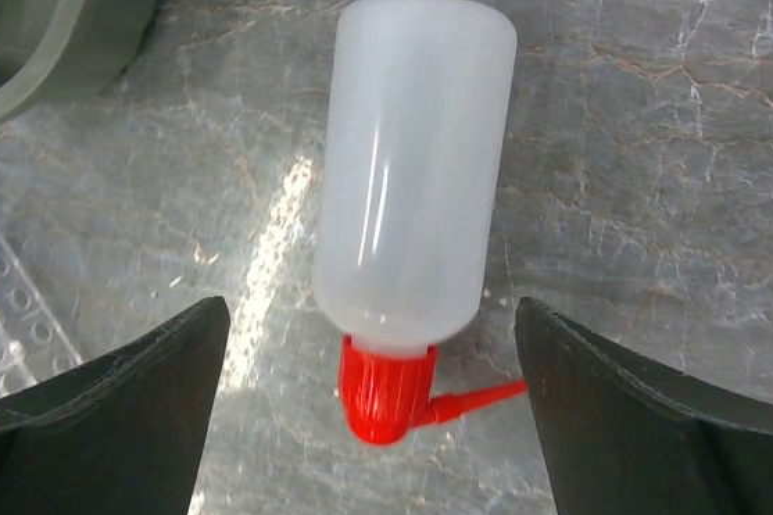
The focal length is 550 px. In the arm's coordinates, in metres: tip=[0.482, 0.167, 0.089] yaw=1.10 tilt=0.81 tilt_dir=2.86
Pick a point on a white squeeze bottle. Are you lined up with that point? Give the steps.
White squeeze bottle: pixel (422, 78)
Where the gripper would land, going straight down: (385, 293)
Gap right in the image ≈ 0.013 m
Gap up in the image ≈ 0.065 m
Image right, in the arm's axes = (cos(yaw), sin(yaw)) = (cos(1.10), sin(1.10)) = (0.454, 0.891)
Image up, in the arm's axes = (-sin(yaw), cos(yaw)) = (-0.891, 0.454)
Move = gap right × image right + gap up × image up = 0.013 × (0.454, 0.891) + 0.065 × (-0.891, 0.454) = (-0.052, 0.041) m
New position = tip + move = (0.482, 0.167) + (-0.052, 0.041) = (0.430, 0.208) m
Length of the move = √((-0.052)² + 0.041²) = 0.066 m
Lined up (within 0.02 m)? 0.066 ≥ 0.02, so no
